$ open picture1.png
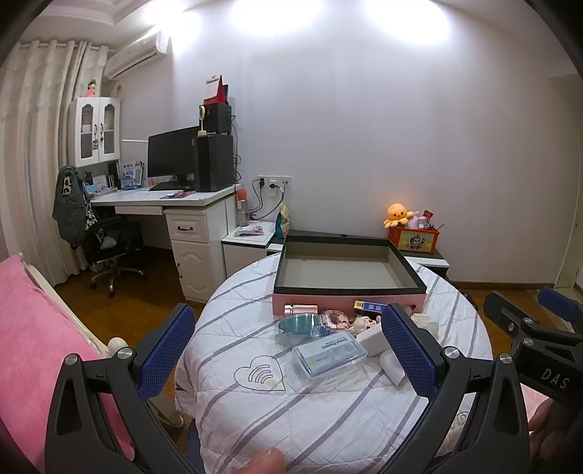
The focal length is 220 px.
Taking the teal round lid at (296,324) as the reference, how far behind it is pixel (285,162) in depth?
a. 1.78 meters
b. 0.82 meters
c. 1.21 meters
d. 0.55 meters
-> c
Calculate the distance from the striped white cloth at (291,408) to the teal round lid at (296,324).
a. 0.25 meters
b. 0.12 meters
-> b
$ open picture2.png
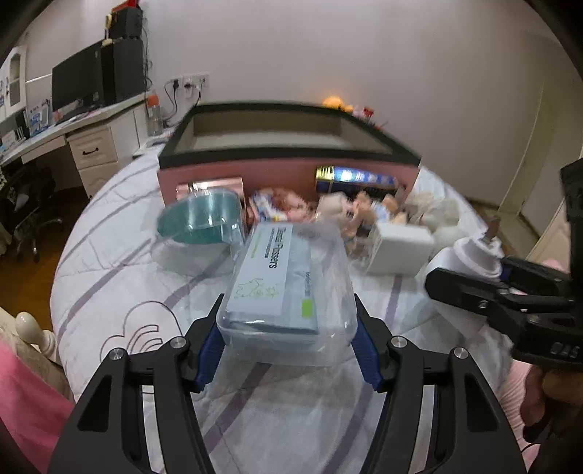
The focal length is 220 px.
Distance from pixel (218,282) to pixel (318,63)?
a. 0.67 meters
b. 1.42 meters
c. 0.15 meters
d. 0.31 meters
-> b
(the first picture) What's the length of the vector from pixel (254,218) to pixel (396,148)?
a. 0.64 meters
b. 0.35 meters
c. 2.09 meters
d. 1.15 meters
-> d
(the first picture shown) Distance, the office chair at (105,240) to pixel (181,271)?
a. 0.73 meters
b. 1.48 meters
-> a
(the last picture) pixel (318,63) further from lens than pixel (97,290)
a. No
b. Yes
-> b
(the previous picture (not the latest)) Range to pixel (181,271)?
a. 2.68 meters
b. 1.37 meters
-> b
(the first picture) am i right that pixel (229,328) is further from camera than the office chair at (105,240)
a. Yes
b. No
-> b
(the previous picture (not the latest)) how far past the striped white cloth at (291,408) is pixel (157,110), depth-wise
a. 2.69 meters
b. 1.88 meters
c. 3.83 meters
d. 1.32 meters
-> d
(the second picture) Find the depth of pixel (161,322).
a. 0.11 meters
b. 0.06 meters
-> a
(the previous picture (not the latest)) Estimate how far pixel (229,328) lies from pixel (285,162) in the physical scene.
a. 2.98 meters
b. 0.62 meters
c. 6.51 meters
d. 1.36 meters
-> d
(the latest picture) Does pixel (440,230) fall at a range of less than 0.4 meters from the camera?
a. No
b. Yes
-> b
